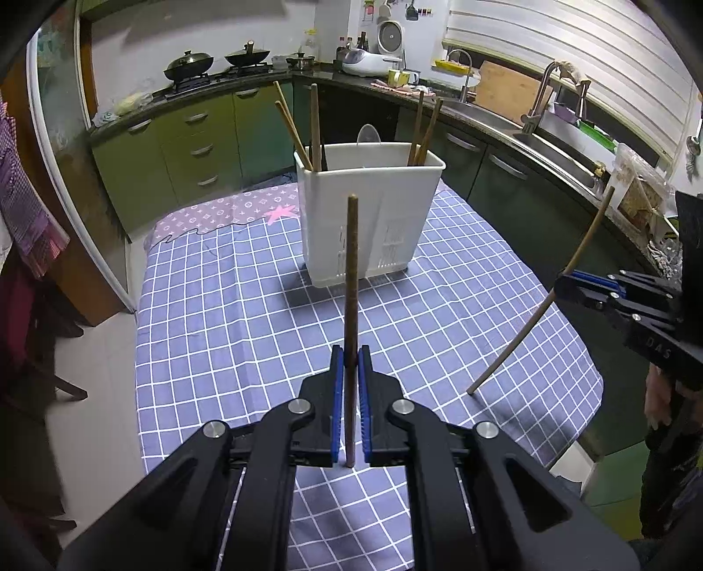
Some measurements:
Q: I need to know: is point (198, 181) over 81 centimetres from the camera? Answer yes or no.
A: yes
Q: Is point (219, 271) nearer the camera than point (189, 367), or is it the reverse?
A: point (189, 367)
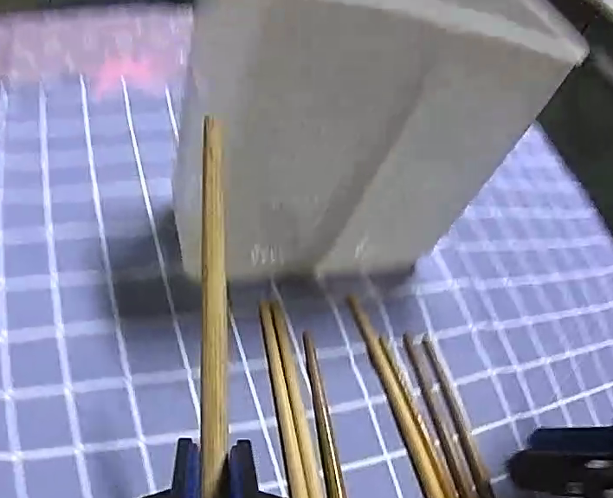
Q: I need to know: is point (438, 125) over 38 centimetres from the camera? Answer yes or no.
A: no
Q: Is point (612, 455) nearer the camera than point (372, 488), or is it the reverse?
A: point (612, 455)
